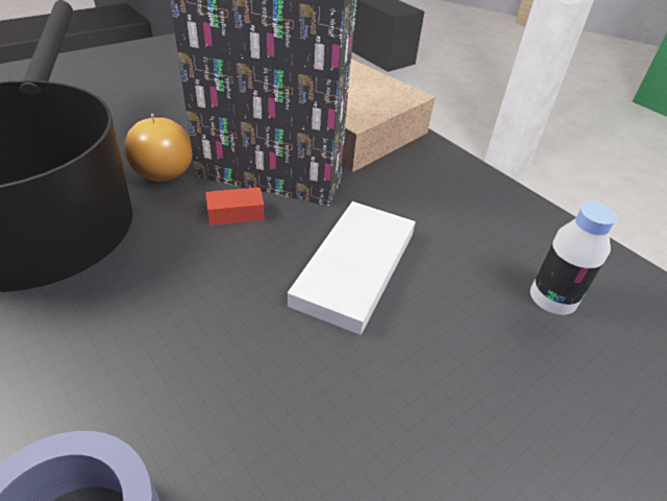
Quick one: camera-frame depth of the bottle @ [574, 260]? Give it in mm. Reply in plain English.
The distance from the camera to the bottle @ [574, 260] is 449 millimeters.
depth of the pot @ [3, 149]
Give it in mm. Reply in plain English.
The camera is separated from the pot @ [3, 149] by 567 millimeters.
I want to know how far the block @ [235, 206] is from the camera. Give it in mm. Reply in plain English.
In camera coordinates, the block @ [235, 206] has a depth of 551 millimeters.
